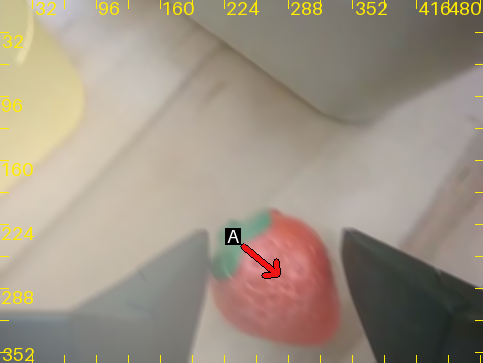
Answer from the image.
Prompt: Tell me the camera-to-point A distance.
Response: Approx. 0.092 metres.

